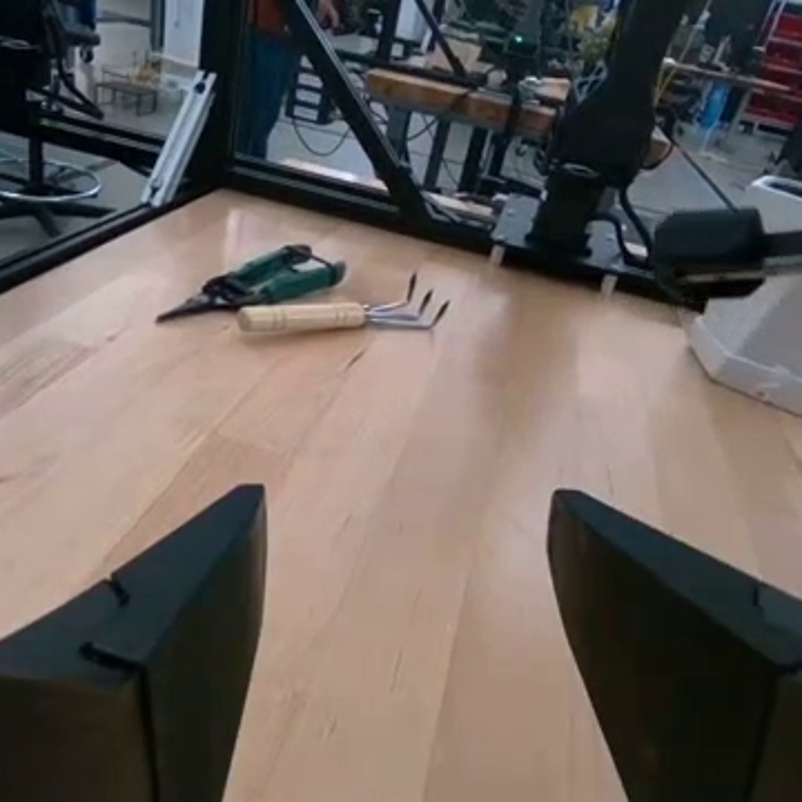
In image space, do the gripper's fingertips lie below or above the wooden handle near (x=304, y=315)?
The gripper's fingertips appear below the wooden handle near (x=304, y=315) in the camera image.
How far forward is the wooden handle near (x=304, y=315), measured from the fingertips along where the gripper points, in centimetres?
37.6 cm or so.
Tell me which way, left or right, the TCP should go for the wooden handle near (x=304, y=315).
The wooden handle near (x=304, y=315)? left.
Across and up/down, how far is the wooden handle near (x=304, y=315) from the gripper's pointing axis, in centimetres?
Move 4.0 cm to the left and 6.2 cm down.
